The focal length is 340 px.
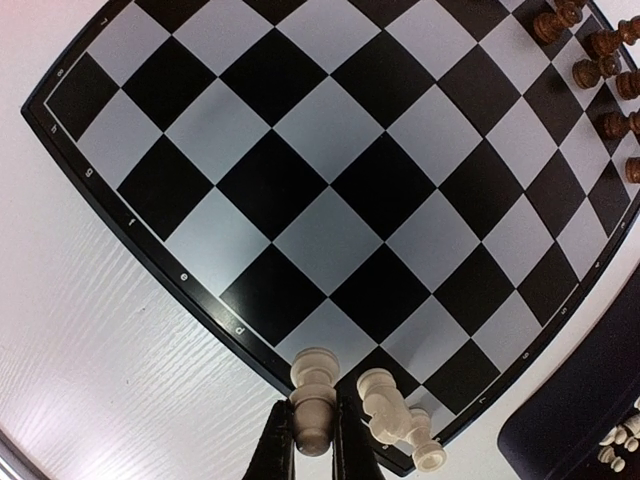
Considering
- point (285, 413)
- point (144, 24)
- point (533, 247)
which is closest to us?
point (285, 413)

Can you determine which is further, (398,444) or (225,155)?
(398,444)

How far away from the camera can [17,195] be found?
0.140 metres

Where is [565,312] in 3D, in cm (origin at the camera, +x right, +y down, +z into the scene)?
(13.4, 3.8, 14.6)

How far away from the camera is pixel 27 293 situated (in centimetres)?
14.7

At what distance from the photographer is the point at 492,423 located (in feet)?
0.555

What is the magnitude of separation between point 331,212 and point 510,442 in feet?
0.575

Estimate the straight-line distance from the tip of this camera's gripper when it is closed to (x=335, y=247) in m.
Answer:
0.065

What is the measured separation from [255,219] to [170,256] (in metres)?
0.039

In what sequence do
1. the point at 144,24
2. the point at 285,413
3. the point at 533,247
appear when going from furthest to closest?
the point at 533,247 > the point at 144,24 > the point at 285,413

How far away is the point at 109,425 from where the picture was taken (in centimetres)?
15.9

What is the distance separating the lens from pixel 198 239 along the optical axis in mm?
132

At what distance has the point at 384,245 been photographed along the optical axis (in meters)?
0.136

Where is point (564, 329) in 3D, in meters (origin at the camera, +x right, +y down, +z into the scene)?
(0.150, 0.053, 0.163)

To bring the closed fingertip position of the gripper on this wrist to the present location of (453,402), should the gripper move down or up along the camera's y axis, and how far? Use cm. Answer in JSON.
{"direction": "down", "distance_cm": 2.8}

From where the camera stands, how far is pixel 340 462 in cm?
6.3

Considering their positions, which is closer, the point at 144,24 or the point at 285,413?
the point at 285,413

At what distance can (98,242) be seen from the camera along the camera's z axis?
0.478ft

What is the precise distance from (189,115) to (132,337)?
4.35 inches

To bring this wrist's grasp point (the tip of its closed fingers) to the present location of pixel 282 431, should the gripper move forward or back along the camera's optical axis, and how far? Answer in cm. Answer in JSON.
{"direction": "back", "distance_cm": 1.9}

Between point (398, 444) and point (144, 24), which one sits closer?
point (144, 24)

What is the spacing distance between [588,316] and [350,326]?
15.9 cm

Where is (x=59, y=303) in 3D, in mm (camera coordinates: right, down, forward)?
(-136, 34, 148)

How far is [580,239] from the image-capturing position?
0.141 meters

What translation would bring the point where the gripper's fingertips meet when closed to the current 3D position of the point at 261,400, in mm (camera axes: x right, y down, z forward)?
(-25, 28, 66)

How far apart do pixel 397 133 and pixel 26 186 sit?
0.621ft

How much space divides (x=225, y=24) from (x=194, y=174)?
2.58 inches
